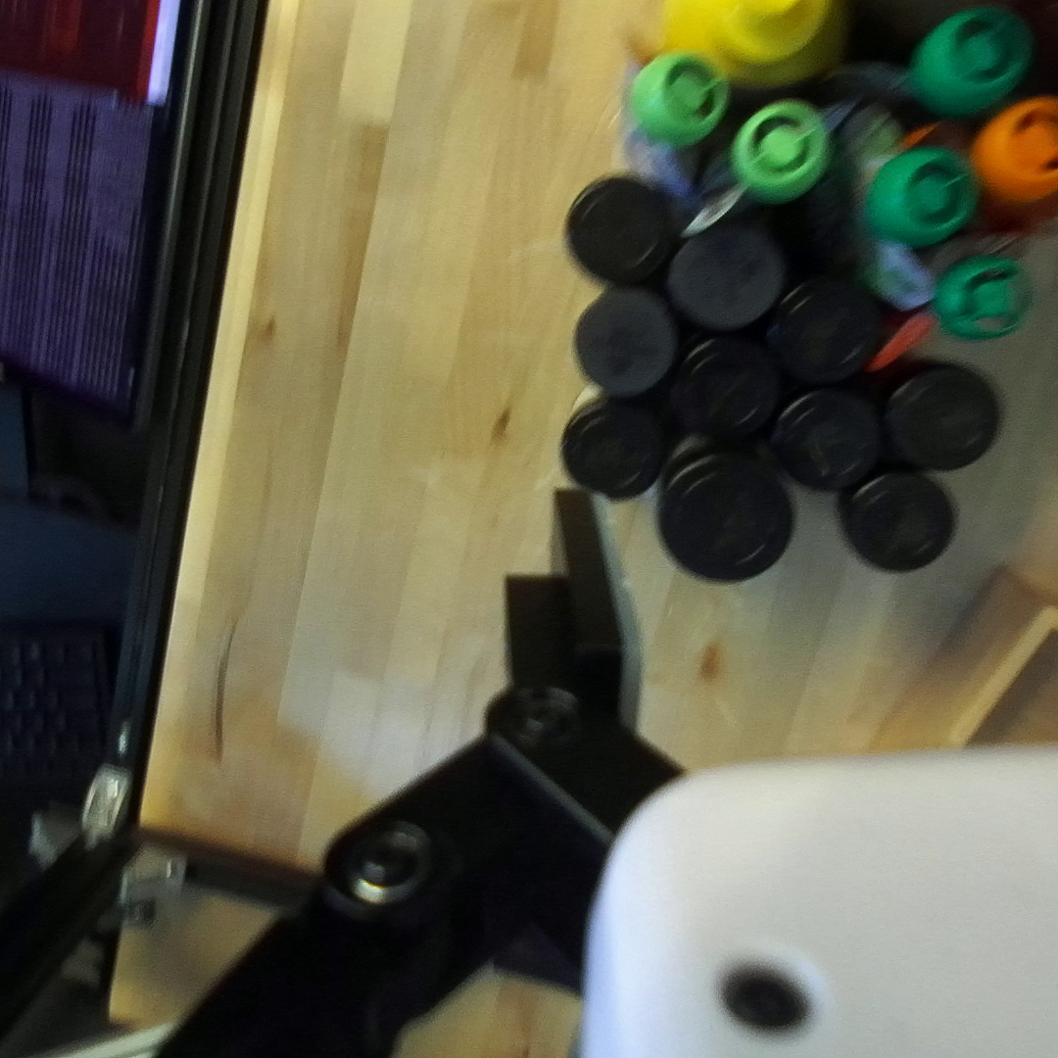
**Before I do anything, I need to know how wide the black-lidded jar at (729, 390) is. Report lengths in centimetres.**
4.4 centimetres

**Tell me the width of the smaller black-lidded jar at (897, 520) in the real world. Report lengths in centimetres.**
4.4 centimetres

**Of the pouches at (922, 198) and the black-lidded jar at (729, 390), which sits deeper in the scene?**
the black-lidded jar

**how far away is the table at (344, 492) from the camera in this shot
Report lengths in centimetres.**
56.9 centimetres

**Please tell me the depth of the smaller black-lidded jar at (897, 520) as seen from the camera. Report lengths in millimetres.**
425 millimetres

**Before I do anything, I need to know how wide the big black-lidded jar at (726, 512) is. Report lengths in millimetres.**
55 millimetres

